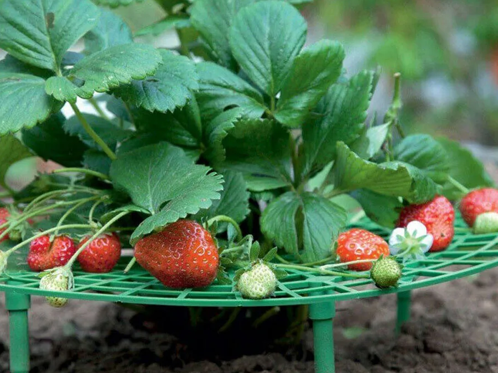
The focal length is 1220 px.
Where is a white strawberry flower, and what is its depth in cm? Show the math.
Location: (410, 241)
Edge pixels: (389, 247), (431, 235)
Size in pixels = sqrt((431 - 389)^2 + (247 - 235)^2) = 44 px
True size ≈ 2.3 cm
Depth = focal length * true size / size in pixels = 1220 * 2.3 / 44 = 63.8 cm
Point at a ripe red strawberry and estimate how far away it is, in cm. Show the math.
Location: (180, 255)
Edge pixels: (134, 248), (218, 261)
Size in pixels = sqrt((218 - 134)^2 + (261 - 248)^2) = 85 px
True size ≈ 4.2 cm
Depth = focal length * true size / size in pixels = 1220 * 4.2 / 85 = 60.3 cm
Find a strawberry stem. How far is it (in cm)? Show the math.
Location: (44, 234)
Edge pixels: (4, 252), (87, 224)
Size in pixels = sqrt((87 - 4)^2 + (252 - 224)^2) = 88 px
True size ≈ 4.4 cm
Depth = focal length * true size / size in pixels = 1220 * 4.4 / 88 = 61.0 cm
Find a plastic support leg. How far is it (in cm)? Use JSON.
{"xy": [19, 351], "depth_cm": 63.0}
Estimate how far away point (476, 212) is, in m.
0.707
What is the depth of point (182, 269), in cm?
59.7
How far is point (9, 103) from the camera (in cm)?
60.9
